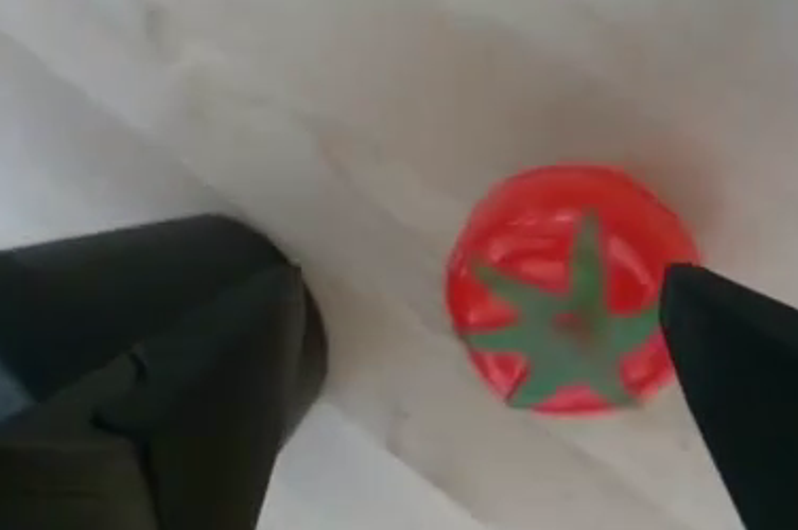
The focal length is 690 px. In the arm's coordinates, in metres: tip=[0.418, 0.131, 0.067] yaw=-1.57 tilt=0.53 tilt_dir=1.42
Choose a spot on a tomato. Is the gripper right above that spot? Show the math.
Tomato: pixel (569, 291)
Spot straight below the gripper: (555, 243)
Offset right in the image ≈ 0.004 m
Offset up in the image ≈ -0.009 m
Image right, in the arm's axes = (cos(yaw), sin(yaw)) = (cos(-1.57), sin(-1.57)) = (0.001, -1.000)
Image up, in the arm's axes = (-sin(yaw), cos(yaw)) = (1.000, 0.001)
Move = offset right × image right + offset up × image up = 0.004 × (0.001, -1.000) + (-0.009) × (1.000, 0.001) = (-0.009, -0.004) m
Goal = tip + move = (0.418, 0.131) + (-0.009, -0.004) = (0.409, 0.127) m
Distance to move = √((-0.009)² + (-0.004)²) = 0.010 m
Lined up (within 0.02 m)? 0.010 < 0.02, so yes
